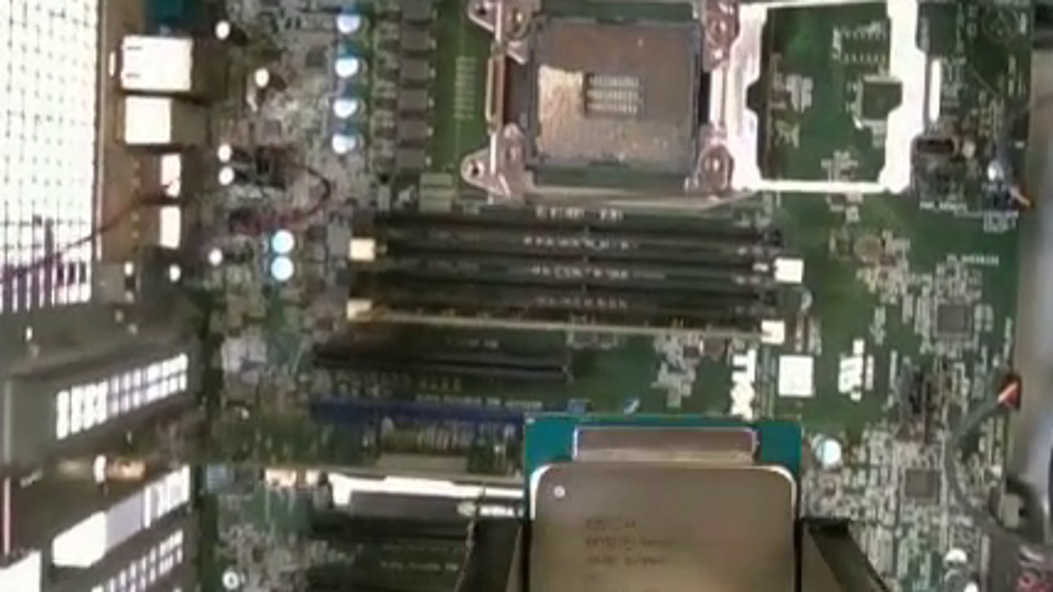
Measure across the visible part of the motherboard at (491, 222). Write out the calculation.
Physical size ≈ 28.7 cm
Opposite edges: (200, 222), (1017, 222)
Size in pixels = 1017 − 200 = 817 px
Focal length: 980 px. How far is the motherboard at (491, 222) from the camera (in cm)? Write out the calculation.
Distance = focal length × physical size ÷ size in pixels = 980 × 28.7 ÷ 817 = 34.4 cm
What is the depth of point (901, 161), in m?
0.31
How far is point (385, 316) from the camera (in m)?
0.33
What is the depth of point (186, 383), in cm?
33.8
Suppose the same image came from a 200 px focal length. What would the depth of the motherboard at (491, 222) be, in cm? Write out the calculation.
Distance = focal length × physical size ÷ size in pixels = 200 × 28.7 ÷ 817 = 7.0 cm
